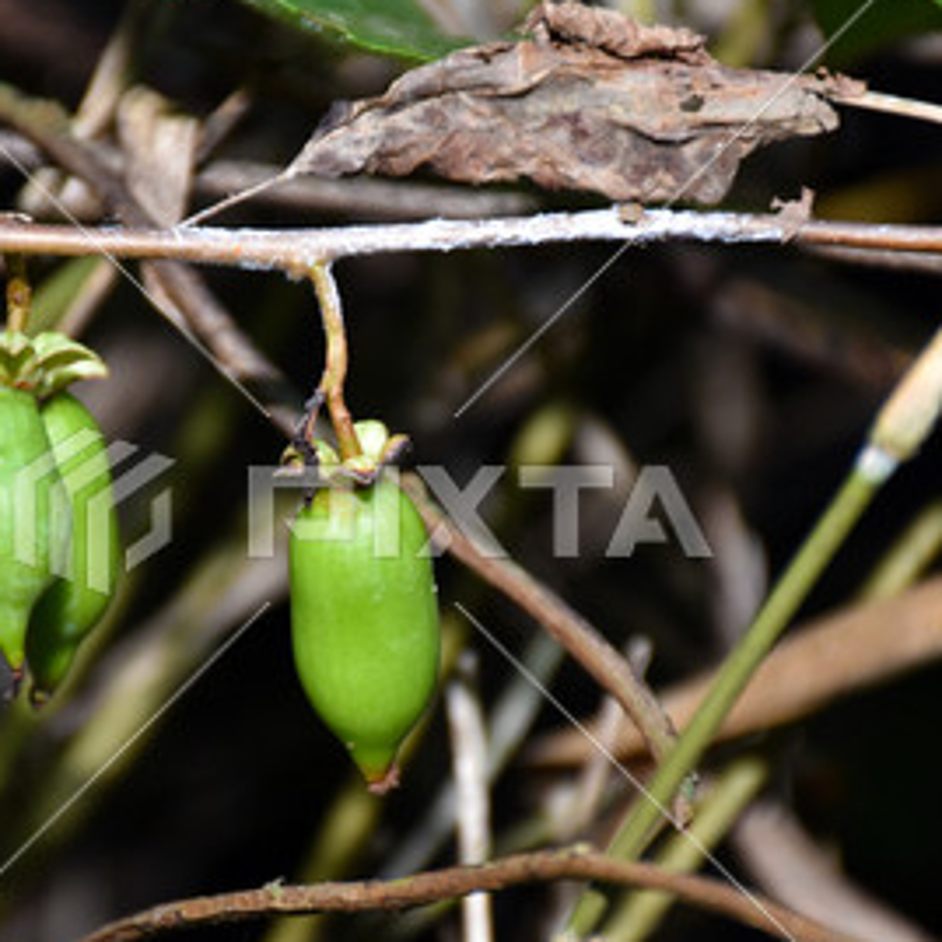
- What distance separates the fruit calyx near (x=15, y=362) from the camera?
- ~22.2 cm
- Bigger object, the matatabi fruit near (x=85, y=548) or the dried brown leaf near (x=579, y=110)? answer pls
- The dried brown leaf
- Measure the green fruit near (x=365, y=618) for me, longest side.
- ~2.4 cm
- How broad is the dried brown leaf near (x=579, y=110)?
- ~1.6 cm
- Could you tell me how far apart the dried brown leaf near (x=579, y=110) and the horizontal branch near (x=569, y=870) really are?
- ~6.5 cm
